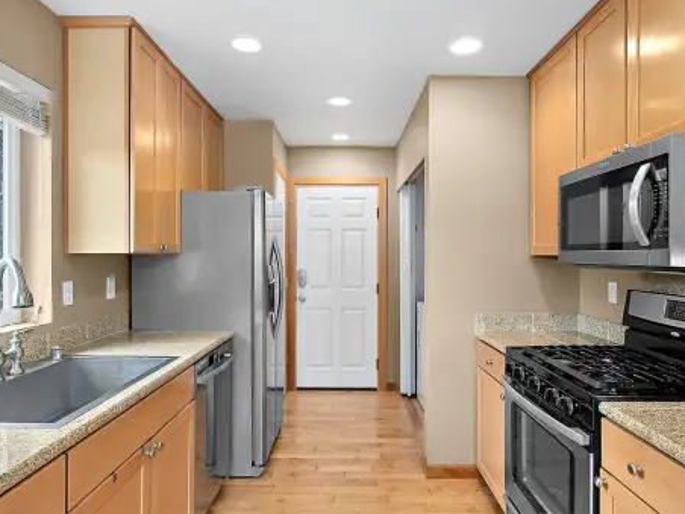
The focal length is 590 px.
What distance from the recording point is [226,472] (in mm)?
3379

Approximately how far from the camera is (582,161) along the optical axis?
2.71 m

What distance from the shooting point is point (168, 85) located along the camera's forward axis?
3228 millimetres

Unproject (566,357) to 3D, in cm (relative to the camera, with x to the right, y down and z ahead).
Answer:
(90, 40, 240)

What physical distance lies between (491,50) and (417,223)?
243 centimetres

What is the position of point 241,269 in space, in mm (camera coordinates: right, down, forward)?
(-579, 70, 3414)

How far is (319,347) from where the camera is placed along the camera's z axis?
572 cm

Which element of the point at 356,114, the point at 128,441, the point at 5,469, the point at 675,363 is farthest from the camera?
the point at 356,114

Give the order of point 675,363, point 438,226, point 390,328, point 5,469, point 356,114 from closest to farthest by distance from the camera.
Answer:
point 5,469
point 675,363
point 438,226
point 356,114
point 390,328

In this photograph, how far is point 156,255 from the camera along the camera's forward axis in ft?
11.3

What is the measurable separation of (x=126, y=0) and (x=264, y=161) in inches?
86.5

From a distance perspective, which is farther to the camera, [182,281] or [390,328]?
[390,328]

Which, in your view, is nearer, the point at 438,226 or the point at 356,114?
the point at 438,226

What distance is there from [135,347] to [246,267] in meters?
0.87

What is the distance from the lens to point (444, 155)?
3.41 m

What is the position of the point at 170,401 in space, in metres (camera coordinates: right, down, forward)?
(-0.66, 0.55, 2.27)

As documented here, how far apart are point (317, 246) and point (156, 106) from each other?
285 centimetres

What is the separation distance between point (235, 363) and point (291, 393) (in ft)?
7.39

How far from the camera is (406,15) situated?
2.59 m

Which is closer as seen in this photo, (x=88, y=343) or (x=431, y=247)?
(x=88, y=343)

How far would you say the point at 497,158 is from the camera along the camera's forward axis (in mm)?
3417

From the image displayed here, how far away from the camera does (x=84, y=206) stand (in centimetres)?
270

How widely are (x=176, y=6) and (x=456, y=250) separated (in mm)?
1922
